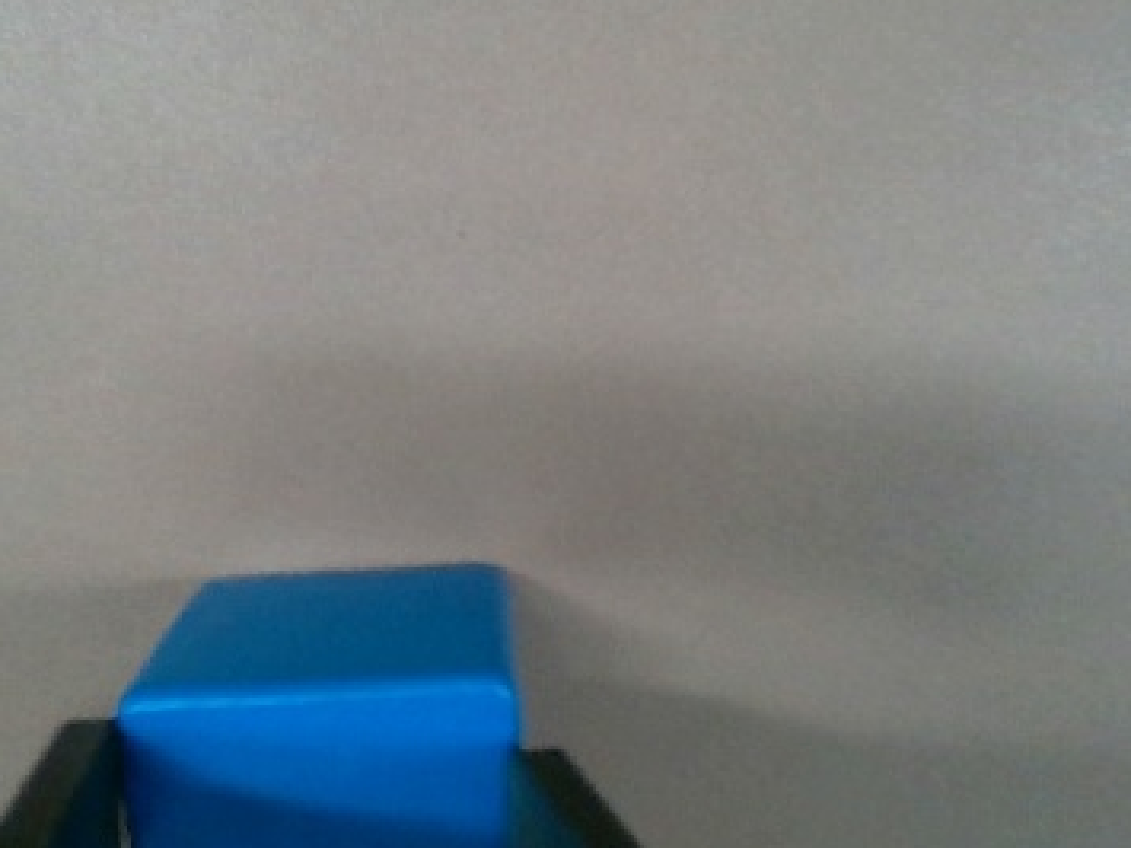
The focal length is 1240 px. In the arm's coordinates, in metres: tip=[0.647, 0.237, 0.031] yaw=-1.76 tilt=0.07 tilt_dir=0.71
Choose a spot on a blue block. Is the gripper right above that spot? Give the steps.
Blue block: at (326, 776)
Spot straight below the gripper: (331, 795)
Offset right in the picture ~ 0.001 m
Offset up in the picture ~ 0.009 m
Picture right, in the arm's axes = (cos(yaw), sin(yaw)) = (cos(-1.76), sin(-1.76)) = (-0.188, -0.982)
Picture up, in the arm's axes = (-sin(yaw), cos(yaw)) = (0.982, -0.188)
Move = offset right * picture right + offset up * picture up = 0.001 * (-0.188, -0.982) + 0.009 * (0.982, -0.188) = (0.009, -0.003) m
Target = tip + move = (0.647, 0.237) + (0.009, -0.003) = (0.656, 0.234) m
Distance to move = sqrt(0.009**2 + (-0.003)**2) = 0.009 m
Lined up (within 0.02 m)? 0.009 < 0.02, so yes
